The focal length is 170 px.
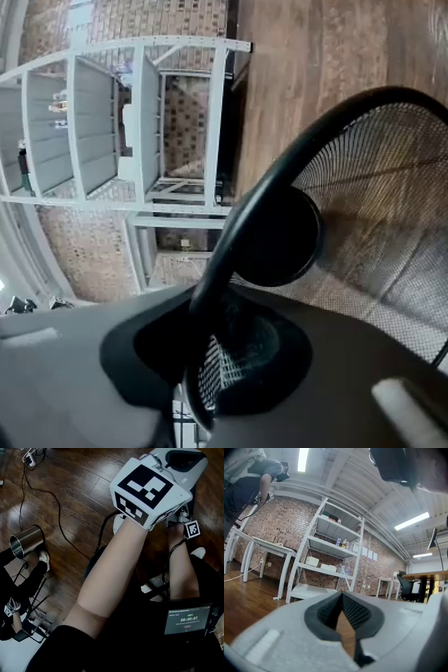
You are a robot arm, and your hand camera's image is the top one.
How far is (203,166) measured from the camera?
140.8cm

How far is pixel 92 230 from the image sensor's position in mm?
1641

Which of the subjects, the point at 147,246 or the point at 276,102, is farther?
the point at 147,246

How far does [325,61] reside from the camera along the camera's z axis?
8.23 inches

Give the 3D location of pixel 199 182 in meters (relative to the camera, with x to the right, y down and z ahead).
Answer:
(-0.215, -0.351, 1.433)

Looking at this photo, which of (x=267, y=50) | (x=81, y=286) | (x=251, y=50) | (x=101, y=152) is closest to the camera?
(x=267, y=50)

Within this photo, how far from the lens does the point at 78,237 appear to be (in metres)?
1.664

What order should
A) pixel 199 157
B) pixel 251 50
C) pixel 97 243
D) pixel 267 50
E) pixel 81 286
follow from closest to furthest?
pixel 267 50 < pixel 251 50 < pixel 199 157 < pixel 97 243 < pixel 81 286

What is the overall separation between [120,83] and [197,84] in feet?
2.072

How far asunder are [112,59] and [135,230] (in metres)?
1.394

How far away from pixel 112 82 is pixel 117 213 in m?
1.218

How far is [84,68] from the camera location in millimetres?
564

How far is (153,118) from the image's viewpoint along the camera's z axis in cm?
98.8

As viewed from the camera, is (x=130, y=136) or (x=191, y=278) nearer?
(x=130, y=136)

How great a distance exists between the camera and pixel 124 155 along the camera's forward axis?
126.7cm

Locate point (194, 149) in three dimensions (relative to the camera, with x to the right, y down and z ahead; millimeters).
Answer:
(-246, -613, 1328)

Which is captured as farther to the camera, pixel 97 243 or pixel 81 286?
pixel 81 286

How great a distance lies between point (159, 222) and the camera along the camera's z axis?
1.091 m

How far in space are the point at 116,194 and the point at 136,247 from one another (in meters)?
0.672

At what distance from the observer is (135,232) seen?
1125 mm

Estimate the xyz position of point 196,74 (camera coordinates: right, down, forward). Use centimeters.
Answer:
(-20.1, -111.9, 99.2)

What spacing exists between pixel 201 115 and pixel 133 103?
65.0cm

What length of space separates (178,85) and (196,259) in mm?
1694
